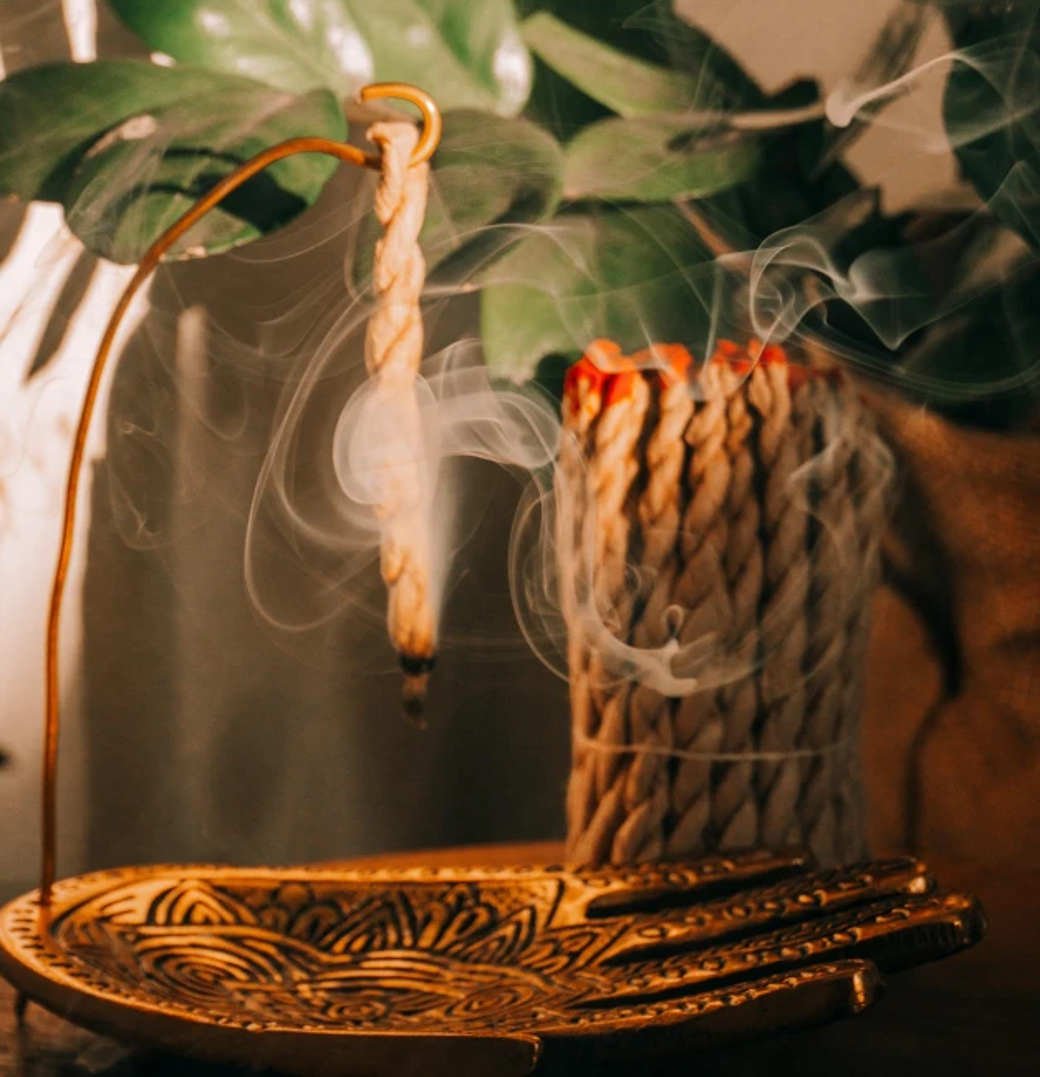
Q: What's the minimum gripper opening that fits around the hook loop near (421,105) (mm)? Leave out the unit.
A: 11
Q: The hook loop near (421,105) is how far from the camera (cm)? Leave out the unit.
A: 26
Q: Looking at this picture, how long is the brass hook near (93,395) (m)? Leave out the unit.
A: 0.12
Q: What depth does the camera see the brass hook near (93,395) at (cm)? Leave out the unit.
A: 25
